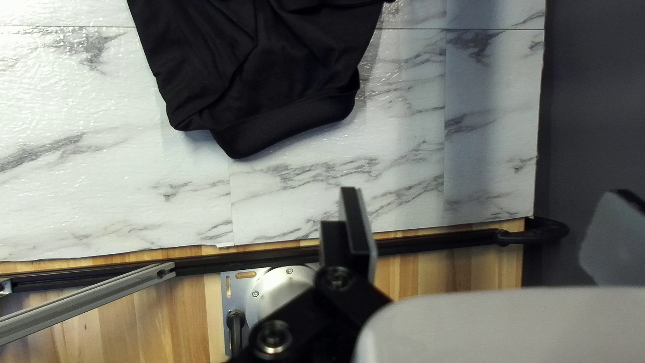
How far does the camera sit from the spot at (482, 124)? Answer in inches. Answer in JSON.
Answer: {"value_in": 24.5}
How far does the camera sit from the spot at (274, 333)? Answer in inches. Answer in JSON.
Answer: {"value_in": 3.6}
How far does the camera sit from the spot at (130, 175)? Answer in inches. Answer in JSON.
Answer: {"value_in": 20.0}
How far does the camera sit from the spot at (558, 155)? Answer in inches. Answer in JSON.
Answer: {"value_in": 25.8}
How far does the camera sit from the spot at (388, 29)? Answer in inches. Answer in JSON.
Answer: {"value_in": 22.4}
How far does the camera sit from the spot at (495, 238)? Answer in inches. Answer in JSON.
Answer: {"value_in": 25.2}
